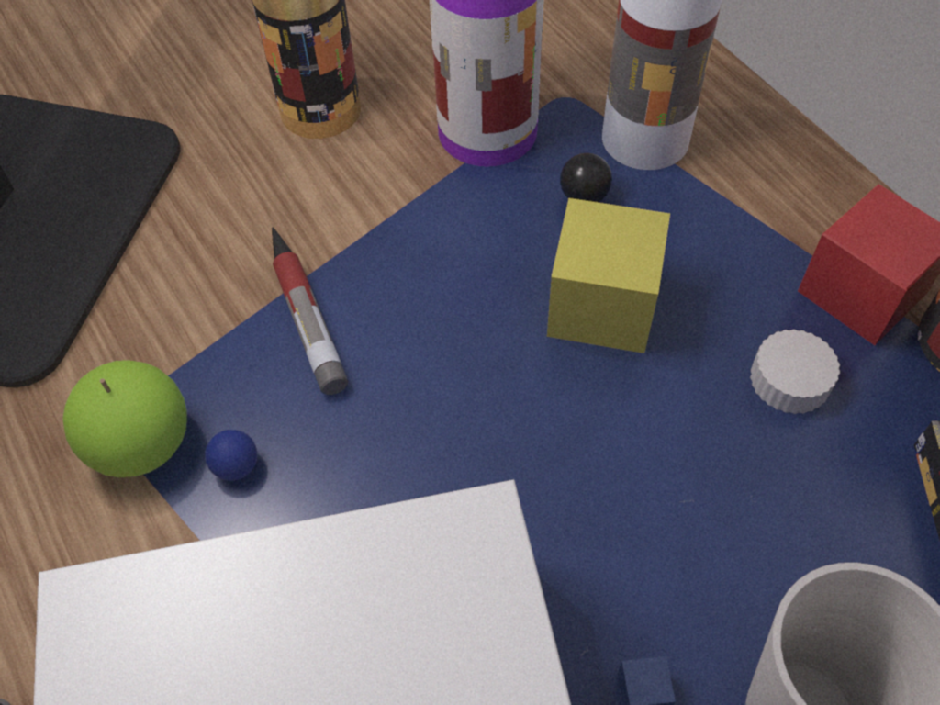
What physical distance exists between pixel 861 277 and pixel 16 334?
0.496 meters

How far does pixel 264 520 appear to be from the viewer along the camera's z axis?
535 millimetres

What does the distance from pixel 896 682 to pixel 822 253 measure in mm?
248

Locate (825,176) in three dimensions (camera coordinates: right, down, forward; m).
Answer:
(0.238, -0.118, 0.664)

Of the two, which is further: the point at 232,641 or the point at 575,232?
the point at 575,232

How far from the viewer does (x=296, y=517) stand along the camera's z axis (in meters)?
0.535

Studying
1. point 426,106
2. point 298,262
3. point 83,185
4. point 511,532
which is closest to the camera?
point 511,532

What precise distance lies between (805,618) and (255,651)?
0.239 metres

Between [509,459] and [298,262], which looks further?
[298,262]

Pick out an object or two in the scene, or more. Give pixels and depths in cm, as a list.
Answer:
- ball (230, 454): 52.8 cm

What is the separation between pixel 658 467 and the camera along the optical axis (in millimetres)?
547

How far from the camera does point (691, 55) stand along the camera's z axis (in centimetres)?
59.2

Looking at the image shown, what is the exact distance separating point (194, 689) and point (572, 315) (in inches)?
11.40

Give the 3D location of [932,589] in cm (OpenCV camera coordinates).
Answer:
(23.6, 12.1, 50.6)

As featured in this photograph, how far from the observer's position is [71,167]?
0.669 metres

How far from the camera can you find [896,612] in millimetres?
415

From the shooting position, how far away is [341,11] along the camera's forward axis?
626 mm

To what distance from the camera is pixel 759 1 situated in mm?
2039
